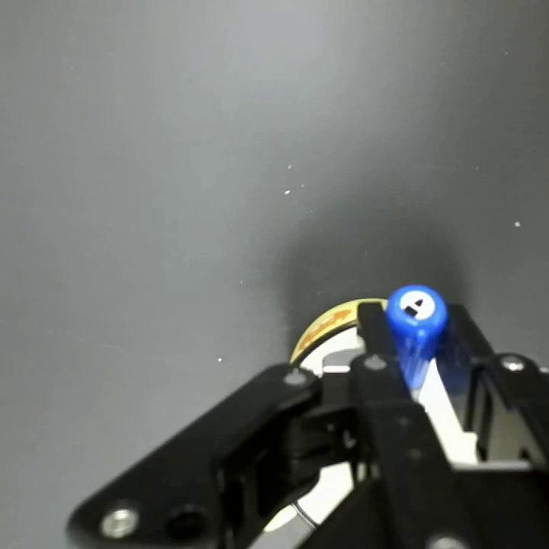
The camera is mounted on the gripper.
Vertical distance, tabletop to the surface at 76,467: 0.0 cm
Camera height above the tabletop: 29.8 cm
